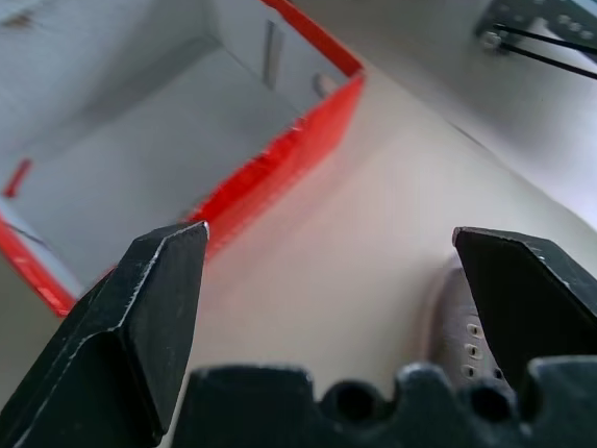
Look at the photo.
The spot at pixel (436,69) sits 13.4 inches from the camera.
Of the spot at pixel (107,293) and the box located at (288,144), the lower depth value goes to the spot at pixel (107,293).
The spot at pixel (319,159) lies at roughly 11.4 inches from the camera.
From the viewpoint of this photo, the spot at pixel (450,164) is 12.3 inches away.
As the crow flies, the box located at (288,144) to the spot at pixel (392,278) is 4.7 inches.
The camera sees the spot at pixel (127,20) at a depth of 10.5 inches.
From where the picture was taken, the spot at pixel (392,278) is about 10.9 inches away.
